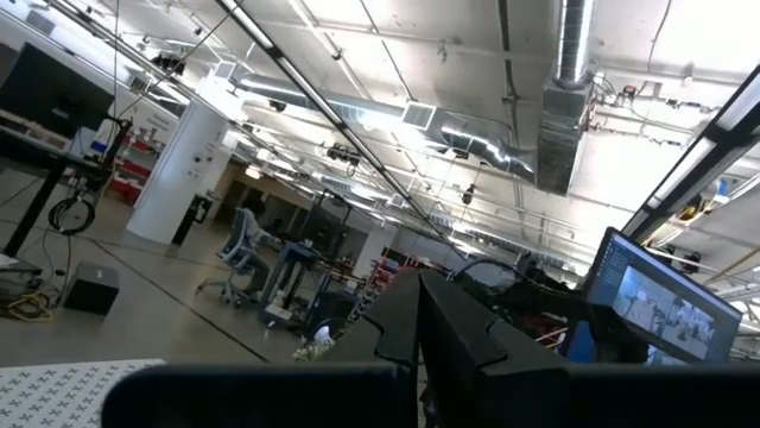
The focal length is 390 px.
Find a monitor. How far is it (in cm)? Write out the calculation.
Pixel: (49, 95)
Edge pixels: (39, 122), (71, 69)
Size in the image = √((71 − 39)² + (122 − 69)²) = 62 px
Real size ≈ 39.3 cm
Depth = focal length × real size ÷ size in the image = 390 × 39.3 ÷ 62 = 247.2 cm
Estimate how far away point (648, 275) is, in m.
1.266
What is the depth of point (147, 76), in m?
4.777
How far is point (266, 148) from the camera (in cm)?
524.3
